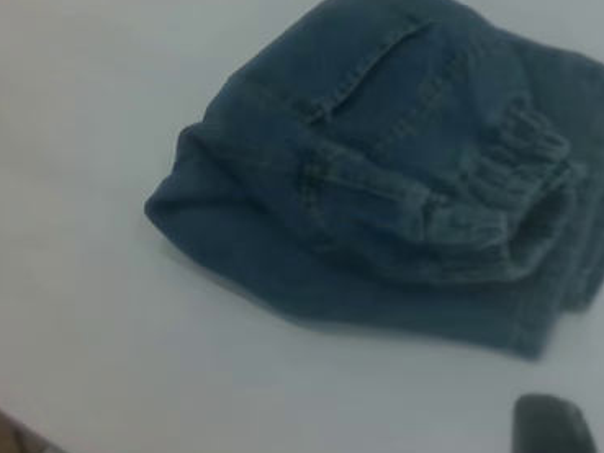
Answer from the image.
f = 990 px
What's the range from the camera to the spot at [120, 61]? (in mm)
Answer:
Close to 719 millimetres.
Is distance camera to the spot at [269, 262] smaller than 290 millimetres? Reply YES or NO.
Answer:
NO
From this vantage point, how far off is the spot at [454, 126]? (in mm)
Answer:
Looks like 561 millimetres.
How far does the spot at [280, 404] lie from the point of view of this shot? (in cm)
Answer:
53.4 centimetres.
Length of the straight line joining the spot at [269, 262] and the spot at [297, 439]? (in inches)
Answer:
The distance is about 4.2 inches.
